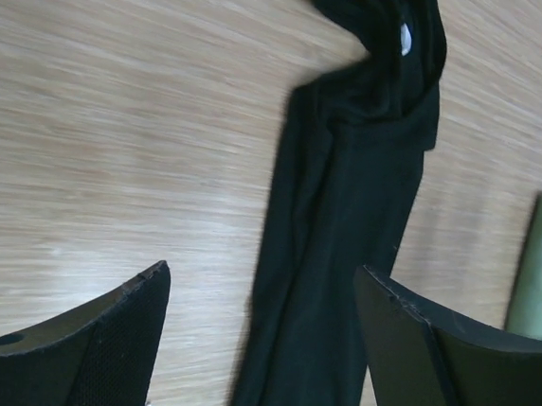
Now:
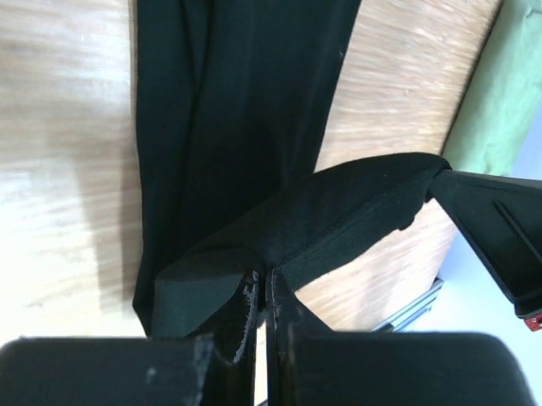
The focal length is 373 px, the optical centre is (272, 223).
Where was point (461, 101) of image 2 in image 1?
[518, 275]
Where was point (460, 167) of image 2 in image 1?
[531, 334]
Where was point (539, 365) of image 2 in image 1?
out of view
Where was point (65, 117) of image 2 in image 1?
[222, 303]
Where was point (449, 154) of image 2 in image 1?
[515, 321]
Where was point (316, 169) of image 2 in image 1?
hidden
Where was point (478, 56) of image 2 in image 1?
[525, 239]
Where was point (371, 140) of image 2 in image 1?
hidden
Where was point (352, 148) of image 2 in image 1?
hidden
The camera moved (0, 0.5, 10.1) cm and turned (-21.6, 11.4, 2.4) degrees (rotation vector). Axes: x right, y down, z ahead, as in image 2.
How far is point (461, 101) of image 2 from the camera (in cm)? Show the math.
Same point in image 1: (518, 275)
Lens distortion: small
With the camera's turn undone = (518, 275) rotated by (21.6, -11.4, -2.4) degrees = (425, 126)
Shift in x = 425 - 461 = -36 px
Pixels from centre = 425 - 272 = 153 px
Depth = (focal length · move right - pixels from centre · move ahead) / shift = (373 · 0 - 153 · 10.1) / (-36) = (0 - 1545.3) / (-36) = -1545.3 / (-36) = 42.9 cm
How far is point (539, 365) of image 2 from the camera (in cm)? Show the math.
Same point in image 1: out of view, so can't triangulate
Estimated depth ≈ 67.6 cm
